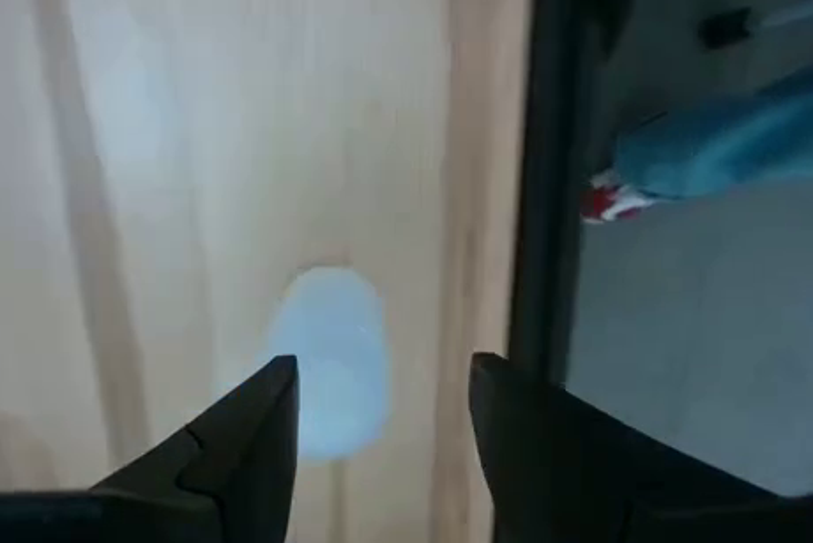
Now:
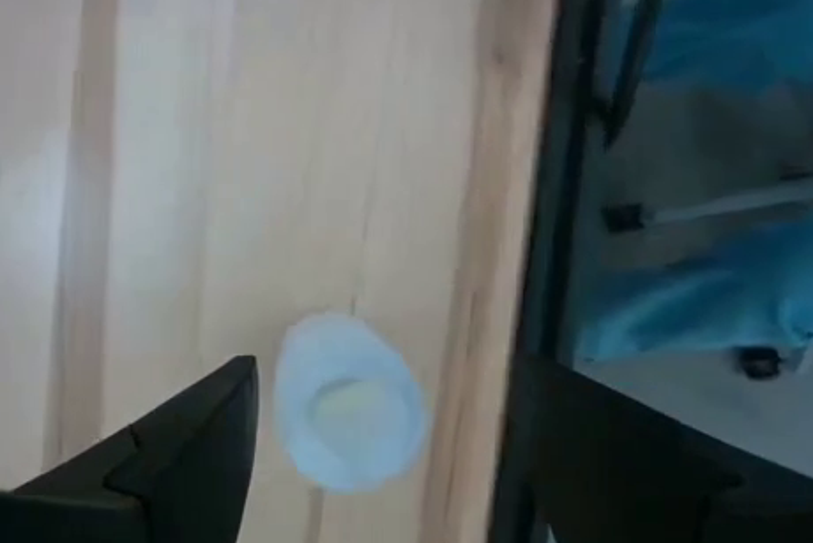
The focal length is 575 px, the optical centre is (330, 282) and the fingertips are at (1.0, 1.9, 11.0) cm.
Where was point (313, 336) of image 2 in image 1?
[310, 296]
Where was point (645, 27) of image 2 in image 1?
out of view
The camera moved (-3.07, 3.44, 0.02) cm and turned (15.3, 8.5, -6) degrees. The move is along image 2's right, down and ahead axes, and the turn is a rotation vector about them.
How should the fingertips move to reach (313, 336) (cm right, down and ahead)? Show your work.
Match in image 1: (310, 296)
Lens distortion: small
Corrected for the turn = (310, 296) rotated by (-15.3, -8.5, 6) degrees = (211, 449)
Shift in y = 449 - 336 = 113 px
Pixels from centre = 449 - 282 = 167 px
Depth = (focal length × move down - pixels from centre × move ahead) / shift = (575 × 3.44 - 167 × 0.02) / 113 = (1978 - 3.34) / 113 = 1974.66 / 113 = 17.5 cm
Right of the camera = (x - centre x) × depth / focal length = (313 - 330) × 17.5 / 575 = -0.5 cm
Down from the camera = (y - centre y) × depth / focal length = (336 - 282) × 17.5 / 575 = 1.6 cm
From the fingertips = (right, down, depth) - fingertips = (-0.5, 1.6, 17.5) - (1.0, 1.9, 11.0) = (-1.5, -0.3, 6.5) cm
Would the fingertips close on that exact spot? no
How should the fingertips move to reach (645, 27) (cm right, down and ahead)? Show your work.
Match in image 1: out of view, so can't triangulate
Estimated depth ≈ 15.7 cm
Right of the camera = (x - centre x) × depth / focal length = (645 - 330) × 15.7 / 575 = 8.6 cm
Down from the camera = (y - centre y) × depth / focal length = (27 - 282) × 15.7 / 575 = -7.0 cm
From the fingertips = (right, down, depth) - fingertips = (8.6, -7.0, 15.7) - (1.0, 1.9, 11.0) = (7.6, -8.9, 4.7) cm
Would the fingertips close on that exact spot? no
